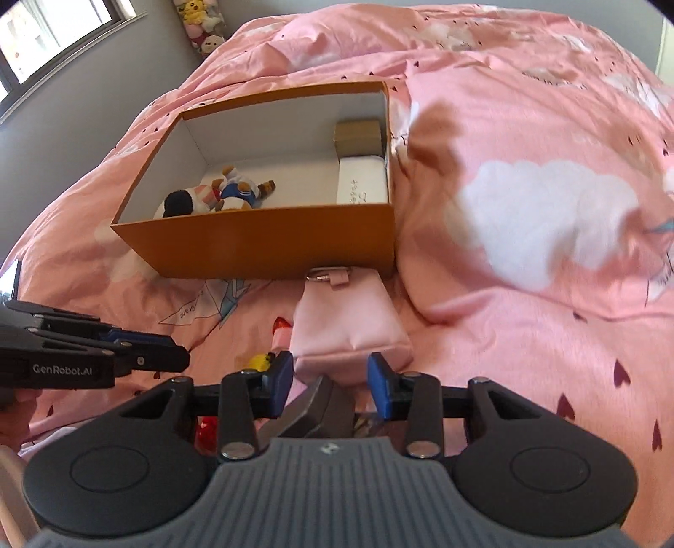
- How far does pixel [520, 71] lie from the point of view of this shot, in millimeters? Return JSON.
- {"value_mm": 432}
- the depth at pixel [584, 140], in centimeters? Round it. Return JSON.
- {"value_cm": 19}
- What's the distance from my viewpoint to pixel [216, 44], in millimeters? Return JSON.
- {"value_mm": 1569}
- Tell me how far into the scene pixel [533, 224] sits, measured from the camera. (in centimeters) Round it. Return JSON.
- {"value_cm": 19}
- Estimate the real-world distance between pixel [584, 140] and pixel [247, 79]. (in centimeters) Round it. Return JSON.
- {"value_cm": 71}
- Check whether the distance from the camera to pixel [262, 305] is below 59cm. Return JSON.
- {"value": true}
